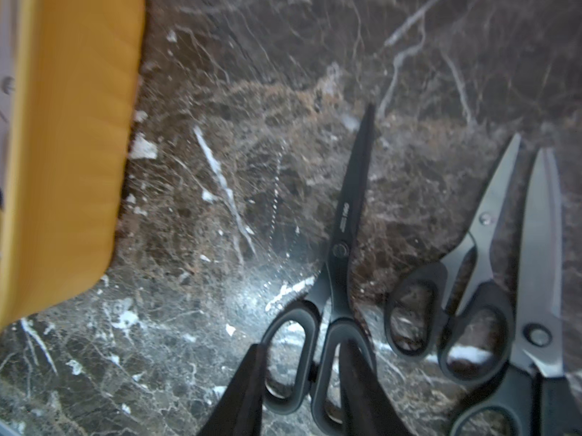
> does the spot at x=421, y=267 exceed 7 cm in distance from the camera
yes
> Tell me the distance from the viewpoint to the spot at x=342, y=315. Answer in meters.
Approximately 0.140 m.
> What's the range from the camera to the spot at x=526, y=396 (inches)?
Approximately 4.4 in.
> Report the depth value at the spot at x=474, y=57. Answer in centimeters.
It's roughly 11.7 cm from the lens.
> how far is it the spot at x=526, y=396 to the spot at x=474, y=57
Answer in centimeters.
Just about 15.4 cm.
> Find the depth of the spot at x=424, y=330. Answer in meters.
Depth: 0.132 m.
